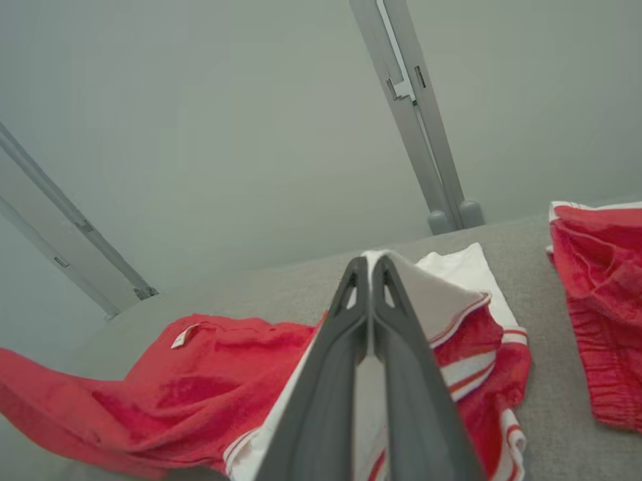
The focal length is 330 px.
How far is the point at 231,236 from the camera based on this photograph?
0.801 m

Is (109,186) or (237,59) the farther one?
(109,186)

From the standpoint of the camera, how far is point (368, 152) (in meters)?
0.588

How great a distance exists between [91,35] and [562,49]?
0.749m

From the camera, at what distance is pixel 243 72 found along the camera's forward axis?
56.1 cm

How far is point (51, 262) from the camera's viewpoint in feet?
2.832

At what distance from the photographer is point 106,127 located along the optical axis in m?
0.704

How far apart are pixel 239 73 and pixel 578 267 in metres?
0.571

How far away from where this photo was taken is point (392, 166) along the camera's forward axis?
0.589m

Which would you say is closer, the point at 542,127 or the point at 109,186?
the point at 542,127

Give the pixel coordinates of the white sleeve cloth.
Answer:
(429, 294)

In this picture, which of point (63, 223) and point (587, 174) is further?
point (63, 223)

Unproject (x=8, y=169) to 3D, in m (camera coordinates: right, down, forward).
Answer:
(-0.717, -0.164, 0.805)

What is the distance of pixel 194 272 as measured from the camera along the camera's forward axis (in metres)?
0.923

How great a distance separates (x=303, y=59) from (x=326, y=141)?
13.6 centimetres

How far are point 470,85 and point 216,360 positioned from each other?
49.1 cm

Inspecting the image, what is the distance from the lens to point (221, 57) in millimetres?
556

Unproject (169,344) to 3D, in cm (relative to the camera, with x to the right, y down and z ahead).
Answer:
(-16.4, 11.4, 37.8)
